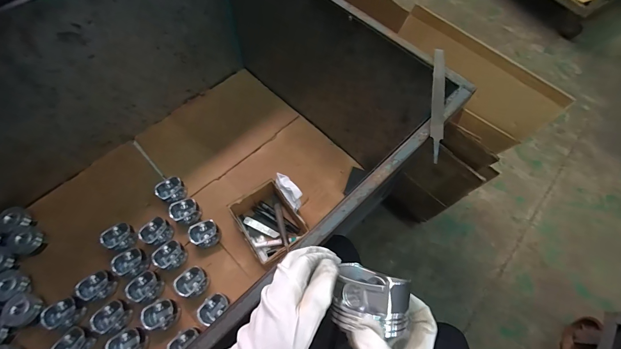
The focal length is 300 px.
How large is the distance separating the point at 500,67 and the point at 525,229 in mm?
673

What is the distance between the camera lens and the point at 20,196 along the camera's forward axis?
848 millimetres

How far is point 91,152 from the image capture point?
923mm

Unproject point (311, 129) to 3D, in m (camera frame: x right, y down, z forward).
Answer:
(0.002, -0.156, 1.029)

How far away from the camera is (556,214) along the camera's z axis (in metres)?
1.140

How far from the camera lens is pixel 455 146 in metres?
0.659

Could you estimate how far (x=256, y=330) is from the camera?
0.262 metres

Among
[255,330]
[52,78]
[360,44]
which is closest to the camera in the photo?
[255,330]

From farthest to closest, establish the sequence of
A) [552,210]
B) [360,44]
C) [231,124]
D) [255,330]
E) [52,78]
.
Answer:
[552,210]
[231,124]
[52,78]
[360,44]
[255,330]

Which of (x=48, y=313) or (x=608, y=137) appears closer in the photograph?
(x=48, y=313)

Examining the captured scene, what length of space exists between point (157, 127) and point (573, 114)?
1.691 metres

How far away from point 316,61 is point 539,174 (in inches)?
40.34

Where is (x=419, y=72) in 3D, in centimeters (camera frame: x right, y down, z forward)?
(20.3, -19.2, 56.0)

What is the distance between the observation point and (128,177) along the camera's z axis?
2.960ft

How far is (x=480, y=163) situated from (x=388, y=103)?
0.235m

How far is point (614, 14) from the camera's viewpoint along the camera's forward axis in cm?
148.3

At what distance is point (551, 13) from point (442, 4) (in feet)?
1.628

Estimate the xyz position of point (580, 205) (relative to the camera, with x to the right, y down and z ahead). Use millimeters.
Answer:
(1037, 121, 1148)

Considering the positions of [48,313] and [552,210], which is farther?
[552,210]

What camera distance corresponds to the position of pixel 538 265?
1.021 meters

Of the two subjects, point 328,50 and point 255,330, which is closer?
point 255,330

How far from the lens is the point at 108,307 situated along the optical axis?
29.39 inches

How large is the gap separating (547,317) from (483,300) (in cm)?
22.6
